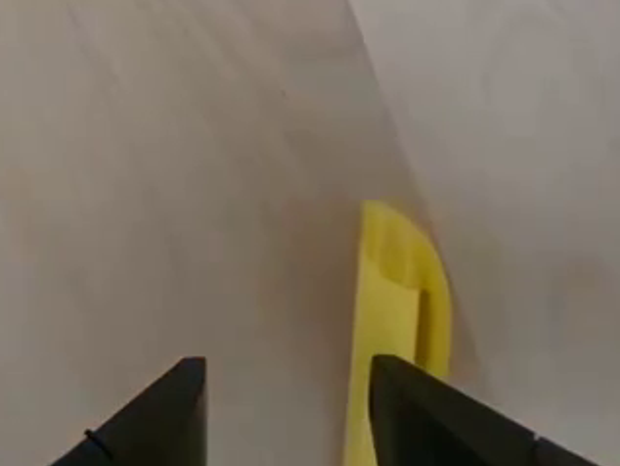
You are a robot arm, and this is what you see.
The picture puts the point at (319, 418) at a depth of 5.0 inches.
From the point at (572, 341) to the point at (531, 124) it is 1.6 inches.
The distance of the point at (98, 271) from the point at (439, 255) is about 2.6 inches.
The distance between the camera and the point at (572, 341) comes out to 4.8 inches.
